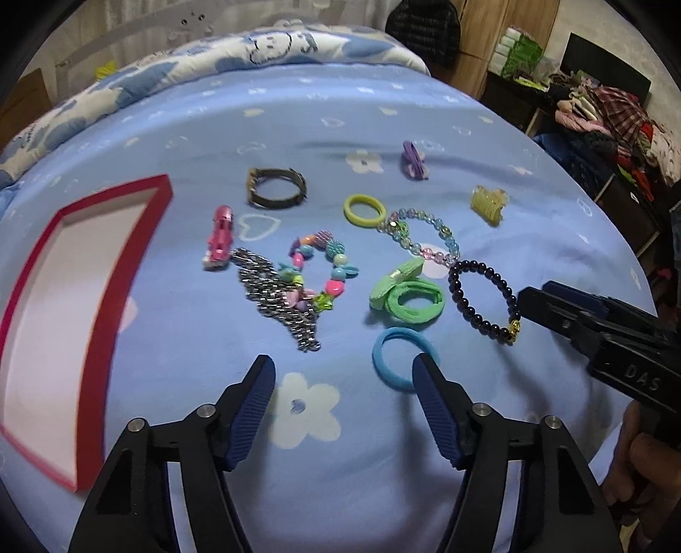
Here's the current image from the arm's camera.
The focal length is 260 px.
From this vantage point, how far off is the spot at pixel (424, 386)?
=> 4.0 in.
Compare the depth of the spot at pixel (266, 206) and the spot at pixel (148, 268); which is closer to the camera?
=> The spot at pixel (148, 268).
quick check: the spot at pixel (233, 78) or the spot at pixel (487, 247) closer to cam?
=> The spot at pixel (487, 247).
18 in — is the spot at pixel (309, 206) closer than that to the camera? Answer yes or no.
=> Yes.
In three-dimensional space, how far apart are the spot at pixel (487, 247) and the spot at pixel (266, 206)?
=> 8.0 in.
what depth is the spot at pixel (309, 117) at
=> 13.6 in.
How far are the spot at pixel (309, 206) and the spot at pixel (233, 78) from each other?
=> 27.3 in.
